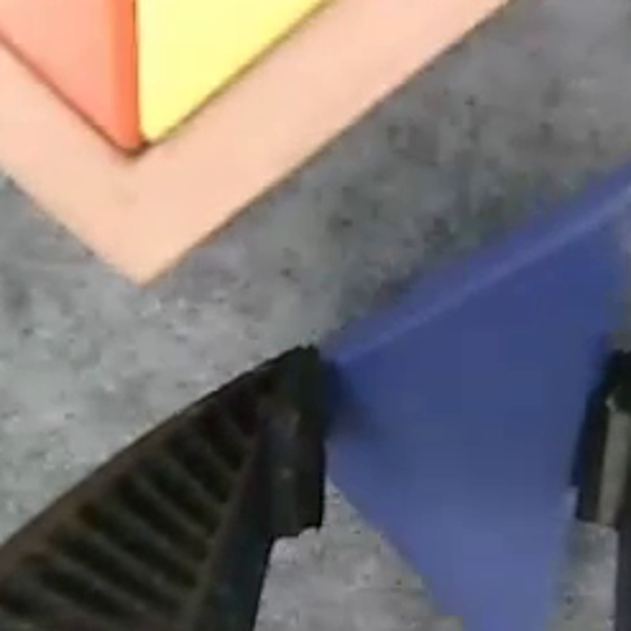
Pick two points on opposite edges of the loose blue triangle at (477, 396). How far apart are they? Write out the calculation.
True size ≈ 2.7 cm
Opposite edges: (325, 359), (583, 422)
Apparent size = √((583 - 325)² + (422 - 359)²) = 266 px
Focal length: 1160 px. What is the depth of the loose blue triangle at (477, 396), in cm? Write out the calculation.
Depth = focal length × true size / apparent size = 1160 × 2.7 / 266 = 11.8 cm
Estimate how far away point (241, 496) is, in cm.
10.3
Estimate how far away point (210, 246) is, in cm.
12.3
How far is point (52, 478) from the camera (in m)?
0.138
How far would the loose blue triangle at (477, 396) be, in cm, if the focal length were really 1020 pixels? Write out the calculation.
Depth = focal length × true size / apparent size = 1020 × 2.7 / 266 = 10.4 cm
